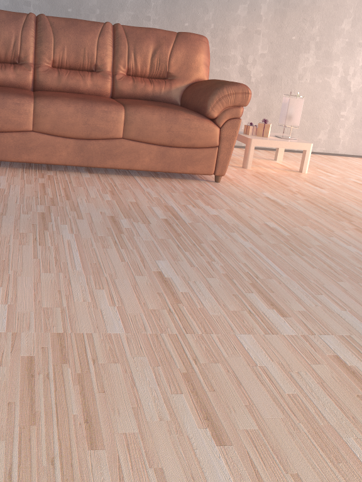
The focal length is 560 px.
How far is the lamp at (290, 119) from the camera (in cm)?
455.3
